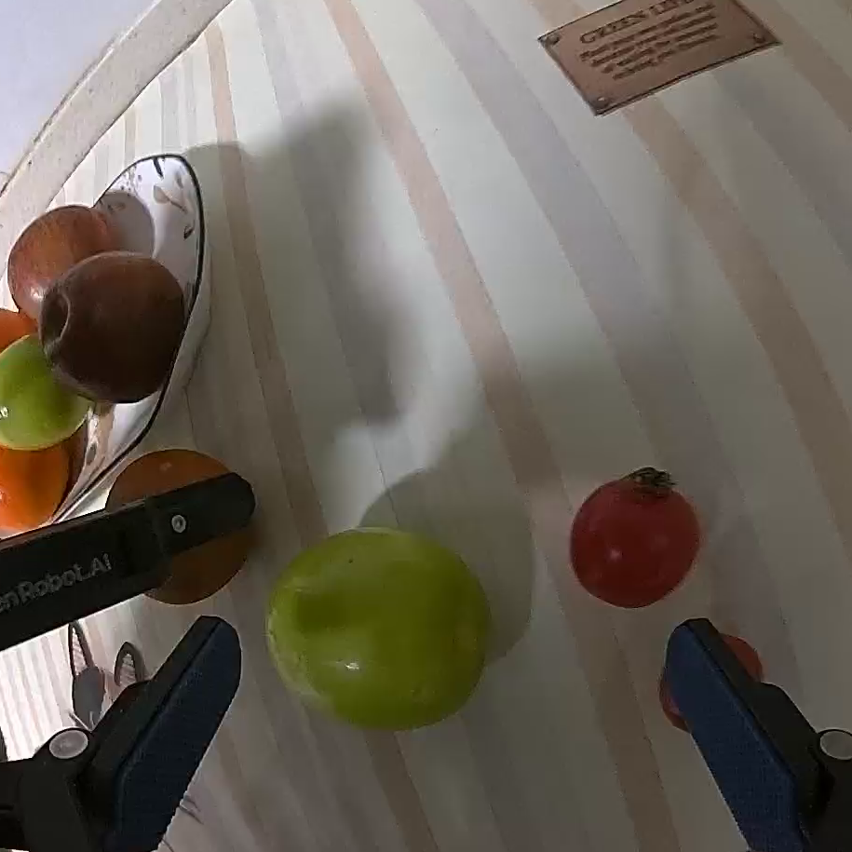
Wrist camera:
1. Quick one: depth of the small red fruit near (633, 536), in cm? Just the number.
12.5
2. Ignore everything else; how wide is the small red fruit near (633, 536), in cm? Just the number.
3.1
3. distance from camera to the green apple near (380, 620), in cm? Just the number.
12.7
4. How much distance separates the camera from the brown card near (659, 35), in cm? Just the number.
14.7
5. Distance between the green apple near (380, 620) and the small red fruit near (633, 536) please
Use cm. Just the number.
6.1
